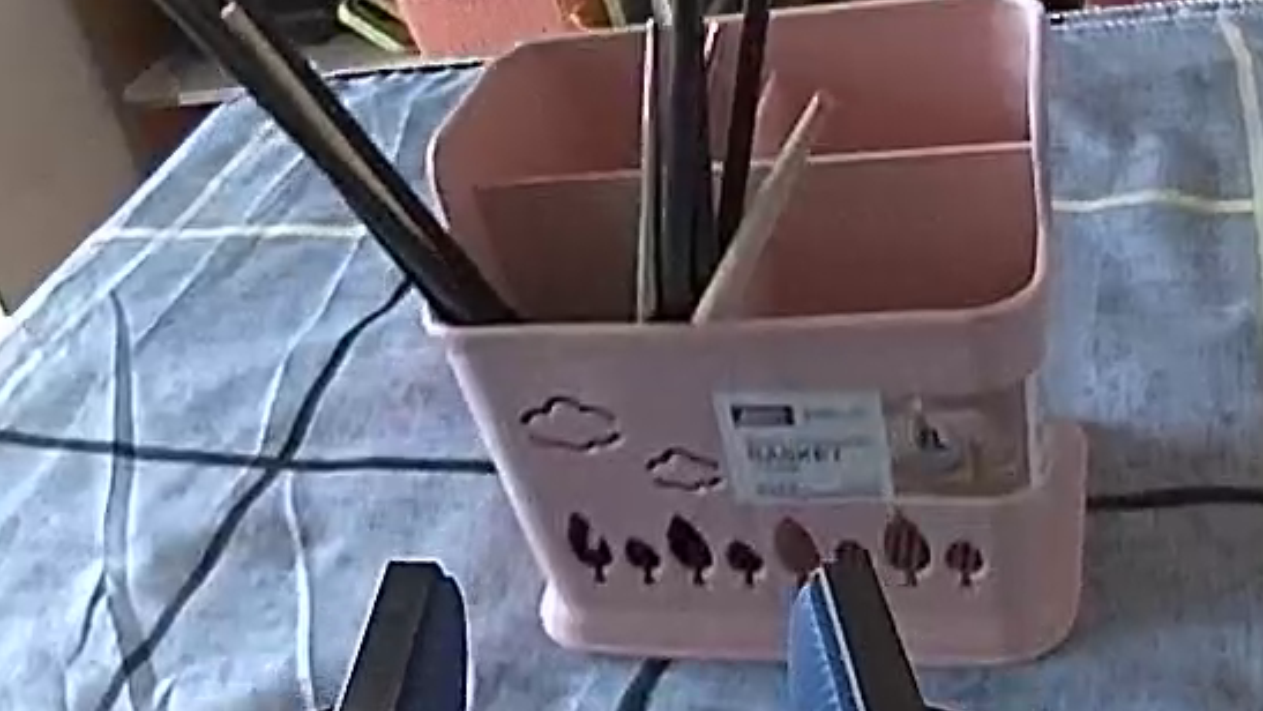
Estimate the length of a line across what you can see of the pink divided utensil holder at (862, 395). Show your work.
Physical span ≈ 14.1 cm
Edges: (452, 376), (1046, 320)
Span in pixels = √((1046 − 452)² + (376 − 320)²) = 597 px
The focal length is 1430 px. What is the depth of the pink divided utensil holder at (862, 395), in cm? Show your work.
Distance = focal length × physical span ÷ span in pixels = 1430 × 14.1 ÷ 597 = 33.8 cm
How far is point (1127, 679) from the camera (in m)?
0.323
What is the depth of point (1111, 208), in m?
0.498
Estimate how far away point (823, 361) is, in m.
0.309
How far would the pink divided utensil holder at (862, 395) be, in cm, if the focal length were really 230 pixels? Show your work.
Distance = focal length × physical span ÷ span in pixels = 230 × 14.1 ÷ 597 = 5.4 cm
